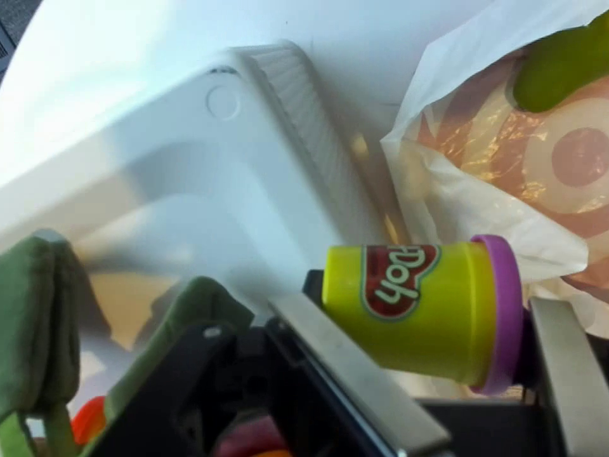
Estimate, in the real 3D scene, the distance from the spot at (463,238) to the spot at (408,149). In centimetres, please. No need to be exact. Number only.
6
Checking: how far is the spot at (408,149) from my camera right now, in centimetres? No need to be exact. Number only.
28
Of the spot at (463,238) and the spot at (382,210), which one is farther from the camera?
spot at (382,210)
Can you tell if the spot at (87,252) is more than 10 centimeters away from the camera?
Yes
